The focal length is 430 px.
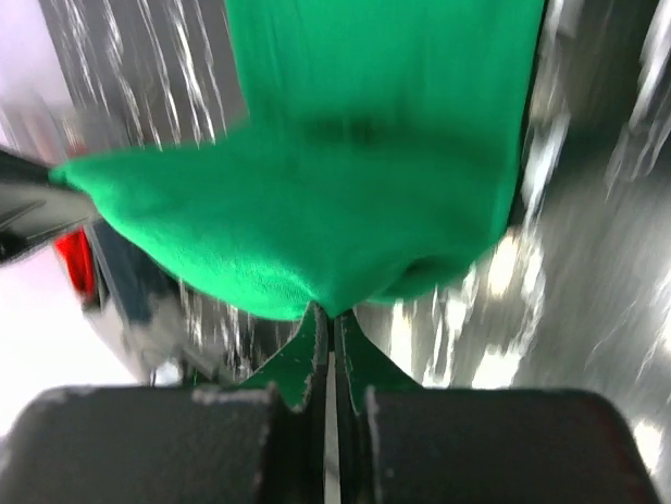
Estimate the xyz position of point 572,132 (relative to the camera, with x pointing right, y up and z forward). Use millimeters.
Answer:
(104, 52, 184)

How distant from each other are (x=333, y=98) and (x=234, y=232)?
0.133 meters

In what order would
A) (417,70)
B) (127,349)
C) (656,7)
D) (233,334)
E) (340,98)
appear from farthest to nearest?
(127,349), (233,334), (340,98), (417,70), (656,7)

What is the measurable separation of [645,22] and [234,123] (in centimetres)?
29.4

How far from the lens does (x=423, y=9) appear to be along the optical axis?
8.16 inches

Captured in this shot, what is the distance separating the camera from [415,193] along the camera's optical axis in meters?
0.232

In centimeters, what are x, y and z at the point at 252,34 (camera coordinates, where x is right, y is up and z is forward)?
(-5.6, 14.9, 29.0)

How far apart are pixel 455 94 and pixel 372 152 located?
0.198 ft

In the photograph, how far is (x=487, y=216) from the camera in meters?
0.220

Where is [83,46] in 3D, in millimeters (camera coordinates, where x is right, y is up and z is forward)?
(-327, 266, 548)

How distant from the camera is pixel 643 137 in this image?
16.7cm

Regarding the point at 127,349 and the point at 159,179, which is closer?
the point at 159,179

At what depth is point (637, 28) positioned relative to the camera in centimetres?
15.6

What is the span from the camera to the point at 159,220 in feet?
0.635

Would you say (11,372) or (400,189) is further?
(11,372)

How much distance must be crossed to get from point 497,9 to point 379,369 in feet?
0.571

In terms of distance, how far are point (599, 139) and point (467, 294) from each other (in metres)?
0.114

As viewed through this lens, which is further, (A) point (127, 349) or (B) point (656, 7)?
(A) point (127, 349)

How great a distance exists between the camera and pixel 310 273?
0.495 feet

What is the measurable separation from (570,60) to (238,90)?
250 mm

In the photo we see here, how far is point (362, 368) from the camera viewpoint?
3.45 inches

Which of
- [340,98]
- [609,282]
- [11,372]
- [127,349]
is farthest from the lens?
[11,372]

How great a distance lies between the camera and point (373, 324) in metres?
0.336
